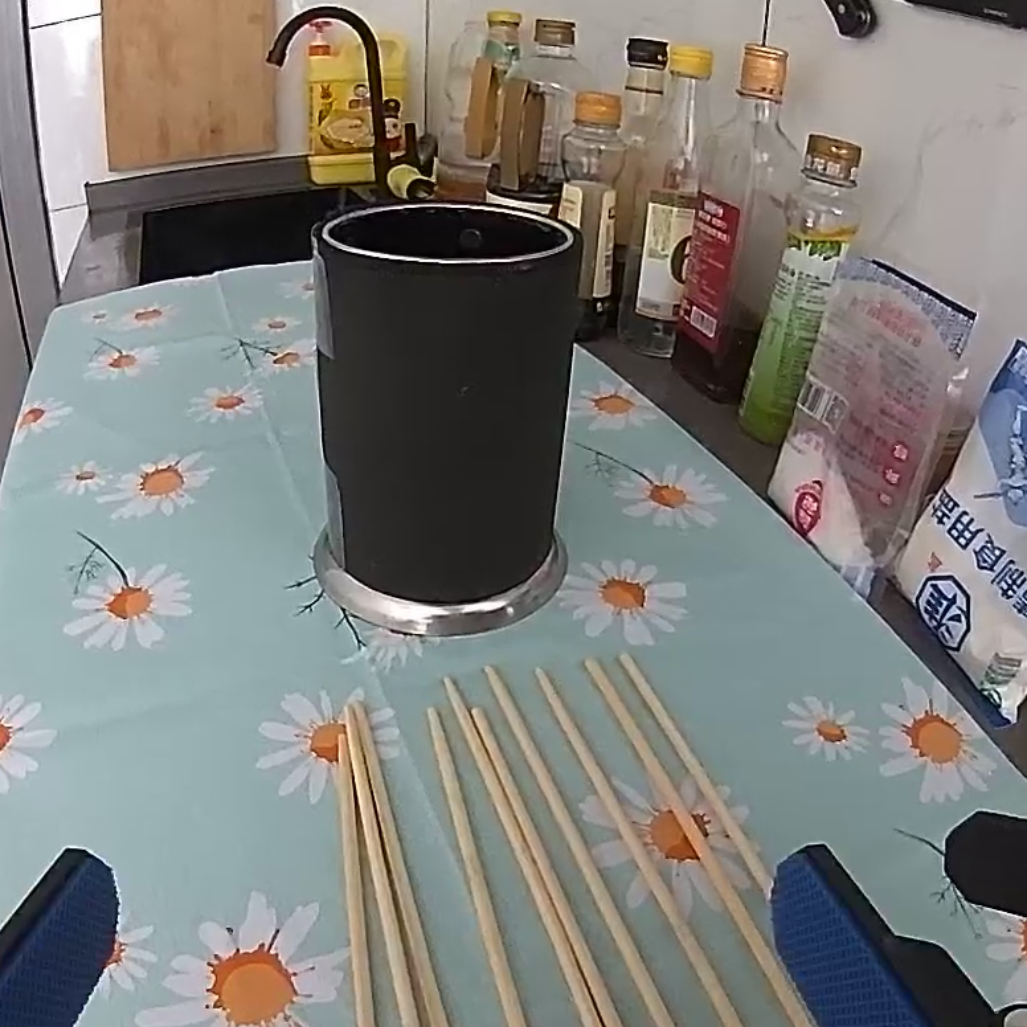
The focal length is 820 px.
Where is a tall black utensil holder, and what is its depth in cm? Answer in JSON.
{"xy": [442, 424], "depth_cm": 30.1}
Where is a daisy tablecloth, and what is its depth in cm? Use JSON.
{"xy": [127, 698], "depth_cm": 32.5}
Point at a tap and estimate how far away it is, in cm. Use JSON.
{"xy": [376, 97], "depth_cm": 94.1}
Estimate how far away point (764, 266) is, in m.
0.479
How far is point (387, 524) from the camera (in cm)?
33.7
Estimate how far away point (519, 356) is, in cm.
29.2
